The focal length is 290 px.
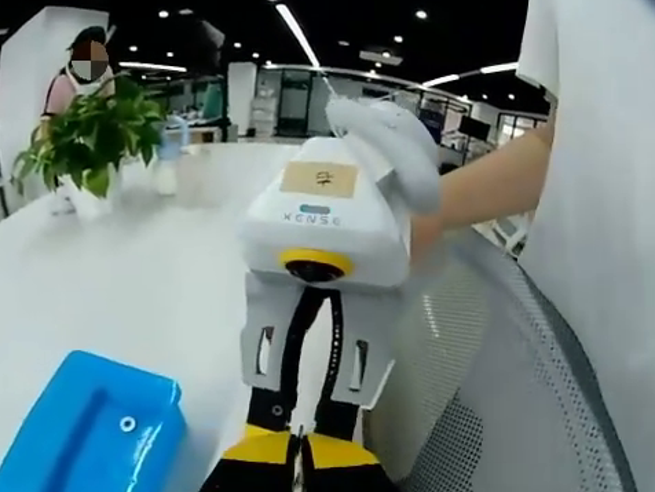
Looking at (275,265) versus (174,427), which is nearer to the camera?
(275,265)

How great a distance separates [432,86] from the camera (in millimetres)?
4937

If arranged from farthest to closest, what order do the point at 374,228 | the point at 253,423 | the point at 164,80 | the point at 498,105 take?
the point at 498,105, the point at 164,80, the point at 253,423, the point at 374,228

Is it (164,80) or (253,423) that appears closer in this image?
(253,423)

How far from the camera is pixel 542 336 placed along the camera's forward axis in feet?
0.54

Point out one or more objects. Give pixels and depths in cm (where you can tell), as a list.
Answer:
- grey mesh chair [493,389]
- blue container [101,364]: 17.6 cm

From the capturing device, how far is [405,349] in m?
0.29

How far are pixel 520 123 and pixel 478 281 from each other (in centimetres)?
602.2

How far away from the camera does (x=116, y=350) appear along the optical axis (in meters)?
0.24

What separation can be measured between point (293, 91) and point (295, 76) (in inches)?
12.61

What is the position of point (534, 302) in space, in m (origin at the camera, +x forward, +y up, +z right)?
(0.182, -0.036, 0.163)

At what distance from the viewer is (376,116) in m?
0.10

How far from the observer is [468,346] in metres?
0.23

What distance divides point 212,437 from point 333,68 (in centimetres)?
600.0

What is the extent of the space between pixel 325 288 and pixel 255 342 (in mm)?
48

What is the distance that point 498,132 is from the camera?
483.7cm

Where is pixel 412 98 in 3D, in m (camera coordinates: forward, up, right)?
(5.093, 2.972, 1.702)

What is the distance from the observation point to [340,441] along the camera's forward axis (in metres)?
0.09
